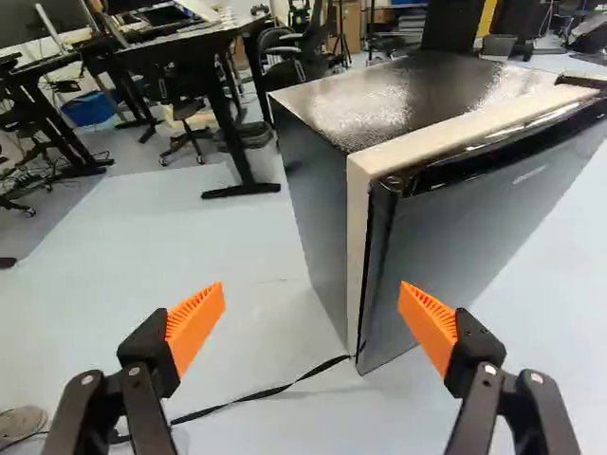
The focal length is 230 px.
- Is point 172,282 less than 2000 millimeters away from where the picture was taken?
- yes
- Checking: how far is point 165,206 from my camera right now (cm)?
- Its depth is about 160.7 centimeters.
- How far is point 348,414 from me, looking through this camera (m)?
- Depth: 0.711 meters.
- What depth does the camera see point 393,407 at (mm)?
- Point 393,407 sits about 712 millimeters away.
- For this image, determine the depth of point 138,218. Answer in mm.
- 1554 millimeters, roughly.
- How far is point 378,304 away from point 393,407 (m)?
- The distance is about 0.539 meters.
